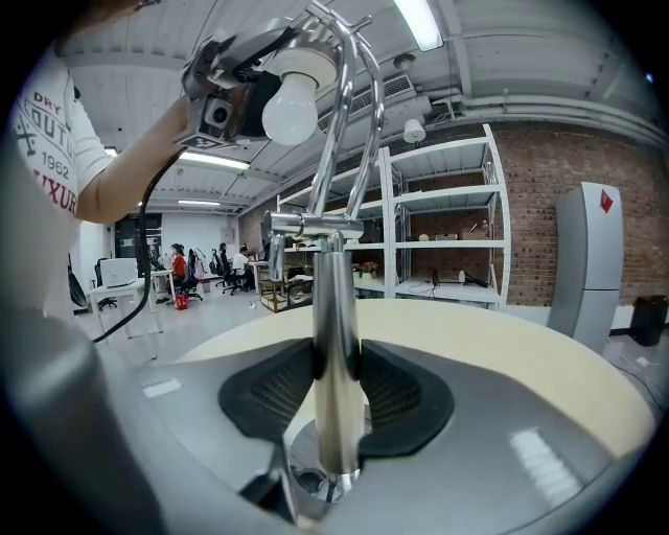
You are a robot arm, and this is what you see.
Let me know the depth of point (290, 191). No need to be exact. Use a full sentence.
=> The distance between the lens and point (290, 191) is 338 centimetres.
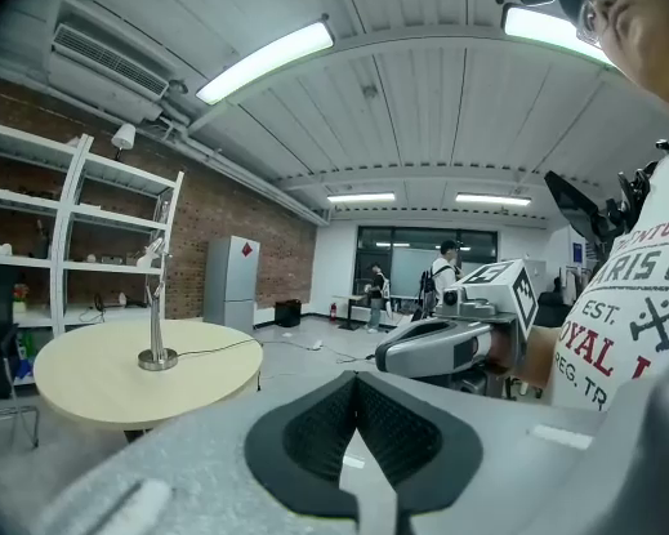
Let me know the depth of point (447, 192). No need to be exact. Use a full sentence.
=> The distance between the lens and point (447, 192) is 310 centimetres.
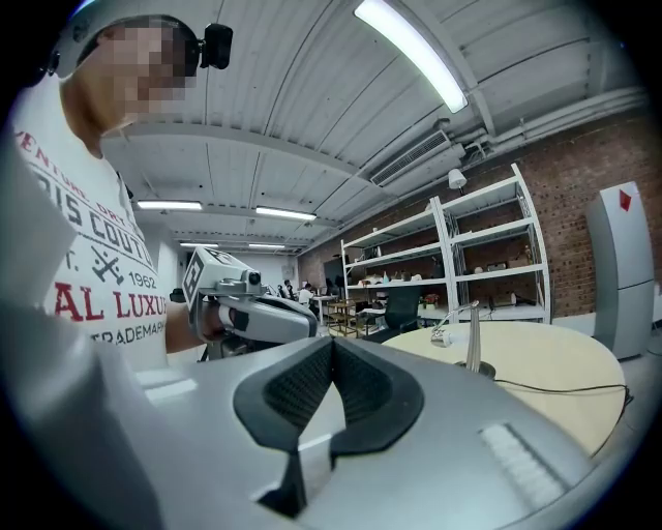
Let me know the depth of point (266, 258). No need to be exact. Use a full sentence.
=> The distance between the lens and point (266, 258) is 548 centimetres.
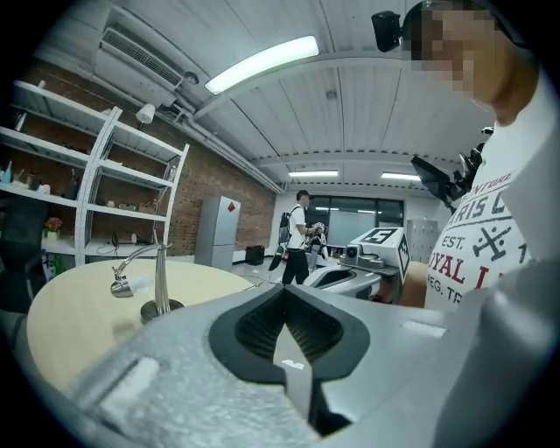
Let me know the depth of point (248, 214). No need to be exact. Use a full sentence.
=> The distance between the lens and point (248, 214) is 366 centimetres.
